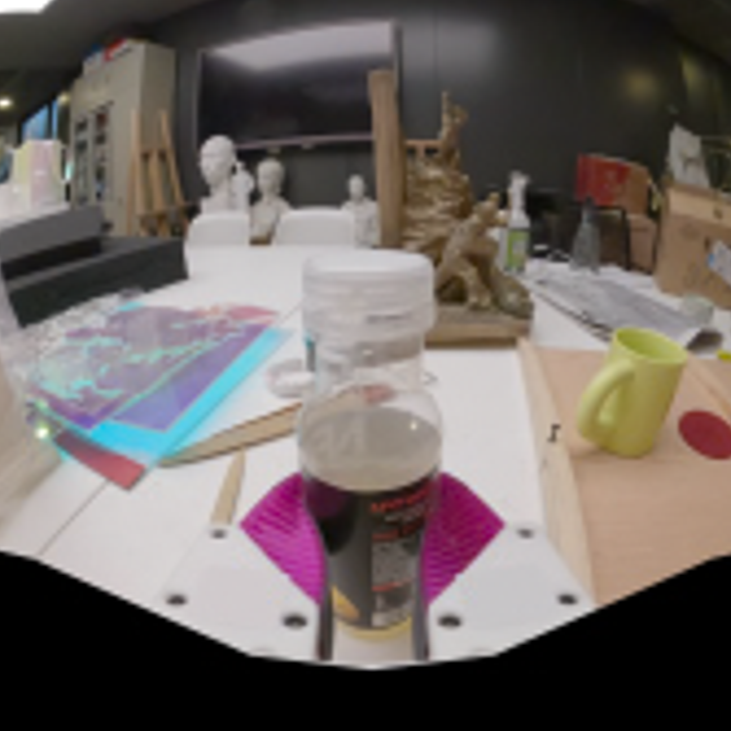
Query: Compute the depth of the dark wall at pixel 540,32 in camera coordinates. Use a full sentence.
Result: From where the picture was taken, the dark wall at pixel 540,32 is about 160.2 cm away.
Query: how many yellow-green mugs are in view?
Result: There is one yellow-green mug.
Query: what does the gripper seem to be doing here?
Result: It seems to be gripping or picking up a bottle of dark liquid from the table.
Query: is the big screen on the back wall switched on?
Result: No, it's off.
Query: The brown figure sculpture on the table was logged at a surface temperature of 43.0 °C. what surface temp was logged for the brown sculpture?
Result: 43.0 °C
